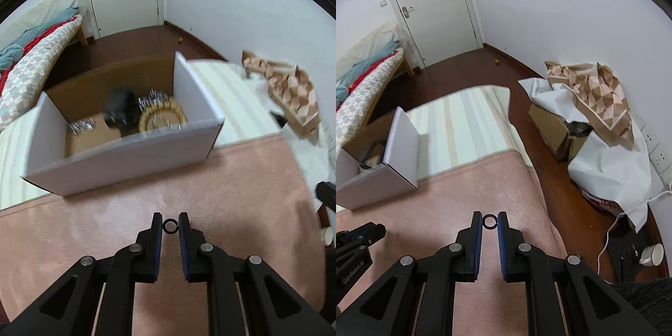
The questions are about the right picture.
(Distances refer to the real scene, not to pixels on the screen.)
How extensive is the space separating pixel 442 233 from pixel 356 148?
0.856ft

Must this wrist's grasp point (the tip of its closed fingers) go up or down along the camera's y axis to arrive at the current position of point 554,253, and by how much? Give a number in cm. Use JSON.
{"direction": "down", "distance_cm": 4.8}

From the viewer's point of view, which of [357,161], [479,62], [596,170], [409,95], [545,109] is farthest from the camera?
[479,62]

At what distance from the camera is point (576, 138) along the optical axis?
537mm

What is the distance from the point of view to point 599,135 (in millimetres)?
499

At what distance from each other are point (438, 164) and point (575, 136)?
0.497m

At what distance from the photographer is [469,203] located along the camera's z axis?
18.6cm

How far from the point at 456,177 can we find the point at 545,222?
0.415ft

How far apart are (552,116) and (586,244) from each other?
52.3cm

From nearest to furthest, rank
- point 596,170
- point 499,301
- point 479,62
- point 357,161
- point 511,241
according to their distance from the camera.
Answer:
1. point 511,241
2. point 499,301
3. point 357,161
4. point 596,170
5. point 479,62

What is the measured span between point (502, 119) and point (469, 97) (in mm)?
100

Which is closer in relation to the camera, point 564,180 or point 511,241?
point 511,241

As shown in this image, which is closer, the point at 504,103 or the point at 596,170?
the point at 504,103

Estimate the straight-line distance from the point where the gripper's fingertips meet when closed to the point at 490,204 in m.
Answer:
0.056

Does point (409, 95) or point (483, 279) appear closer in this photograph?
point (483, 279)

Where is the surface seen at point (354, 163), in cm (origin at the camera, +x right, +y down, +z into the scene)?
(-31.9, -1.5, 22.7)

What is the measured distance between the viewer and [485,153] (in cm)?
22.2

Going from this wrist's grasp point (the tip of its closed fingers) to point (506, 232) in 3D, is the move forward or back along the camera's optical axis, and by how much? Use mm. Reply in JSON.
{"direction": "back", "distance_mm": 38}

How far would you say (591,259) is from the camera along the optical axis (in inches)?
18.66

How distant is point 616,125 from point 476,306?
593mm

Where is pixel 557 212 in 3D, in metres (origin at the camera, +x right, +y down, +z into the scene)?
(0.214, 0.172, 0.595)

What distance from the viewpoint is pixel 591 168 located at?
525 mm

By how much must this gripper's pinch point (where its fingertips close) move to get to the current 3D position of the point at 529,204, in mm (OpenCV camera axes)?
(40, -1, 52)

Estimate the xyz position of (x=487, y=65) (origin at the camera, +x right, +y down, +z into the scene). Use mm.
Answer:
(-145, -1050, 1380)

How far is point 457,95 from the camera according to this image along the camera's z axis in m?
0.318

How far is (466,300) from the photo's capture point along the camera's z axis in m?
0.125

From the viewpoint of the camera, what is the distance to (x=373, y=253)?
0.151m
